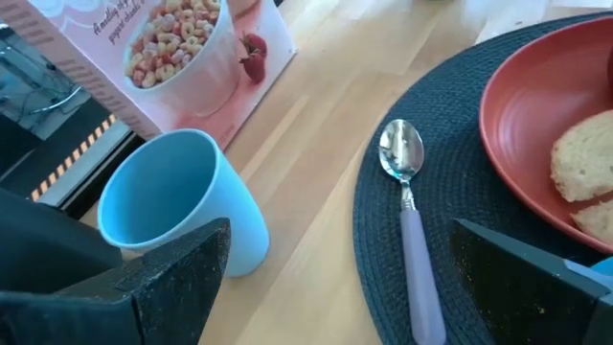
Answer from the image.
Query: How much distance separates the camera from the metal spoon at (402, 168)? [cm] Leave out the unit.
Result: 23.7
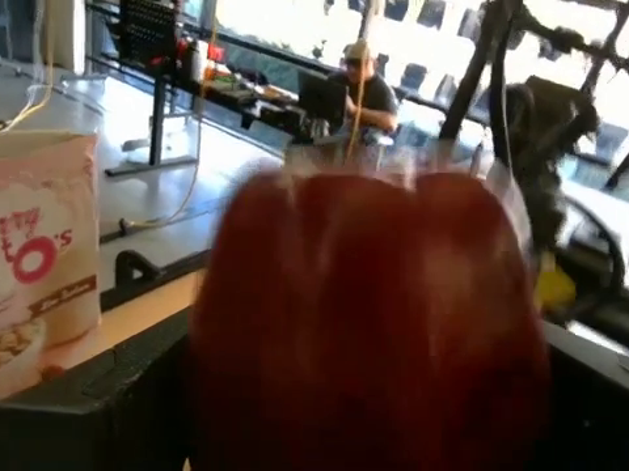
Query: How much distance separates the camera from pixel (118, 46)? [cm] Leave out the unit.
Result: 244.3
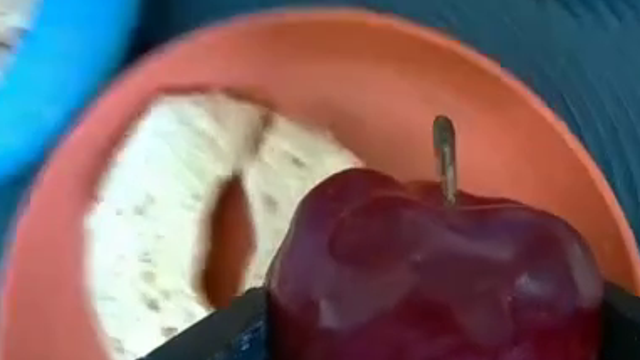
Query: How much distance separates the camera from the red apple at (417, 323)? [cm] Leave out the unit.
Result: 7.7
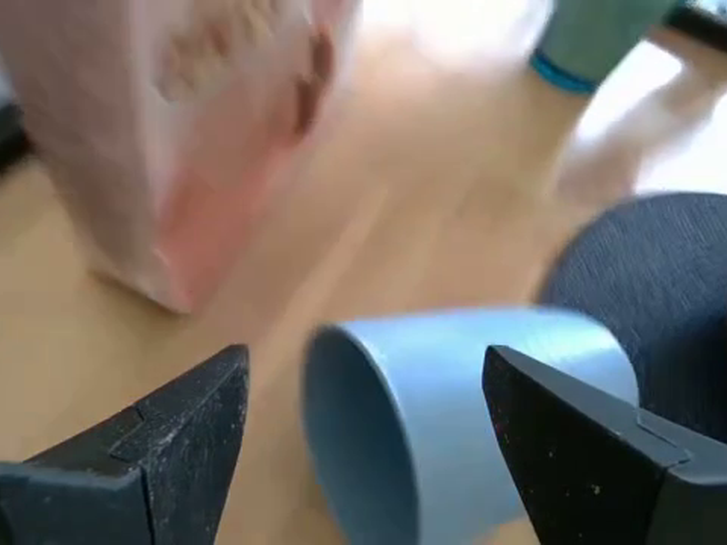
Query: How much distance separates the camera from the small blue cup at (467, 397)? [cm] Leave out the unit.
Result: 13.7
